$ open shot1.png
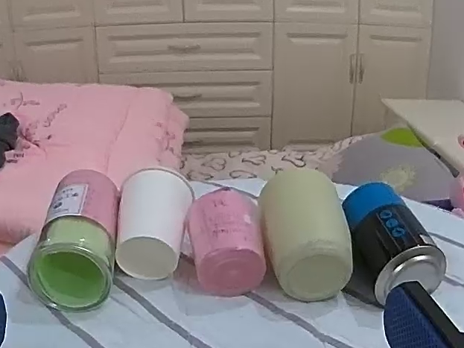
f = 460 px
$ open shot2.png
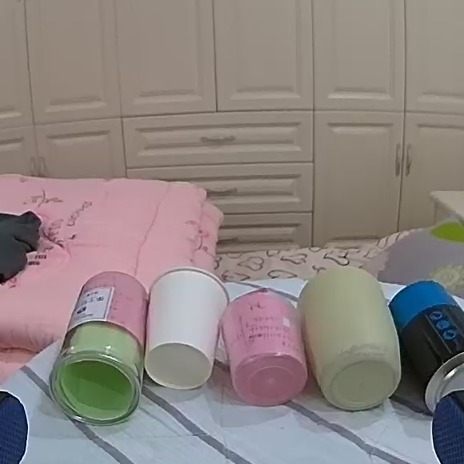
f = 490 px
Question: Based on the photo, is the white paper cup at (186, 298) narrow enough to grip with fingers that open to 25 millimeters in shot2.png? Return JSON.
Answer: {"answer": false}

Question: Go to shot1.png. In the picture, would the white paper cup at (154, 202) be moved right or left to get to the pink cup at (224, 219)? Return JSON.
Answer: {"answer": "right"}

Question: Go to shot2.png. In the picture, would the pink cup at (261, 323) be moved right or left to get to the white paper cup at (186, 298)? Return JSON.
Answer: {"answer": "left"}

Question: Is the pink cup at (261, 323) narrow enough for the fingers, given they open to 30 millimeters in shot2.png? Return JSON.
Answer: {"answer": false}

